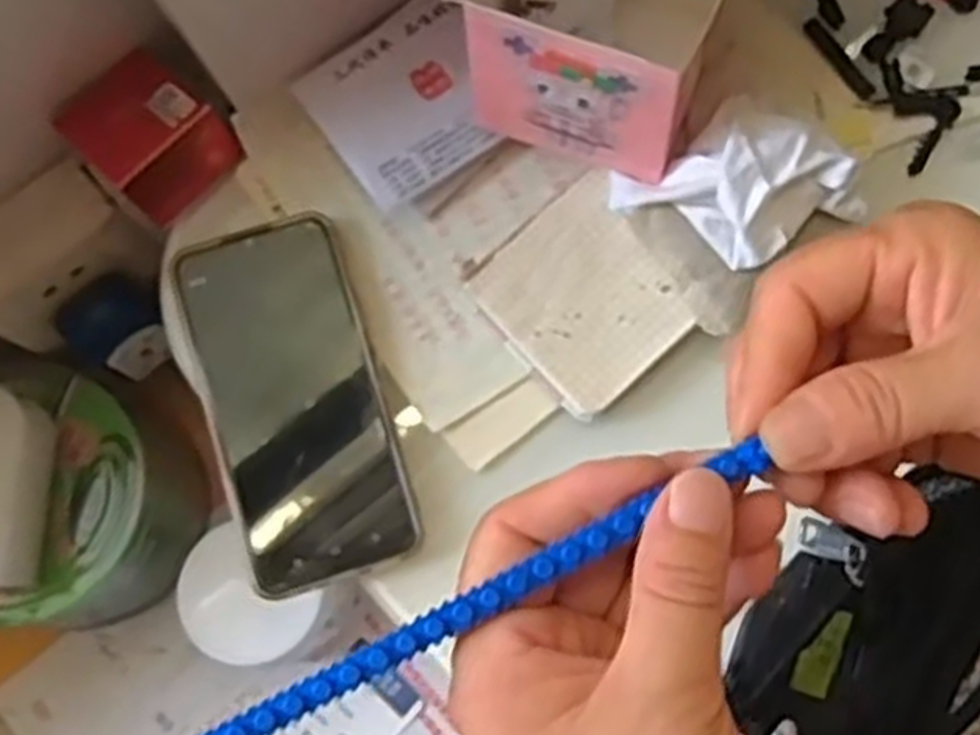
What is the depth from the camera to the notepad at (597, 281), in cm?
51.9
